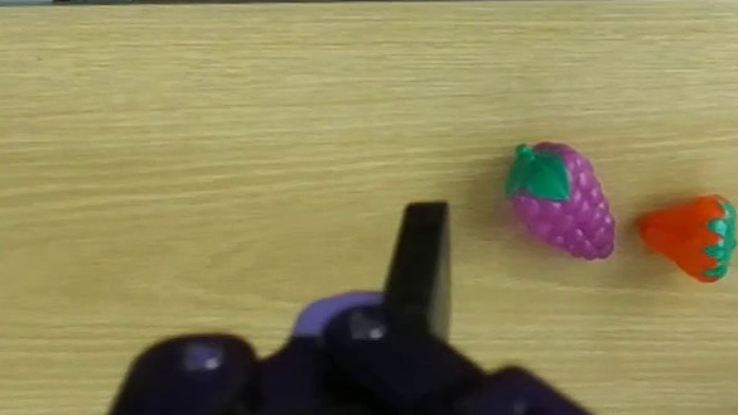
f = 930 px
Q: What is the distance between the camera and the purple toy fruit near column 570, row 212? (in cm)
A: 45.5 centimetres.
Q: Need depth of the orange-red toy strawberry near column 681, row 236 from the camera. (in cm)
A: 46.6 centimetres.
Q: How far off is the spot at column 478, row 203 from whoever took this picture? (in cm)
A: 50.0 centimetres.
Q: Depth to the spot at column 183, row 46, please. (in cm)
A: 48.7 centimetres.
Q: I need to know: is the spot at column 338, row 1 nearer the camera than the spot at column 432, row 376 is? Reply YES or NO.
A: NO.
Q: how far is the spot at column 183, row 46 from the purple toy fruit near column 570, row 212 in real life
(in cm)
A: 21.3 centimetres.
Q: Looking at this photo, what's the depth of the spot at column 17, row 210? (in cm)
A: 51.9 centimetres.
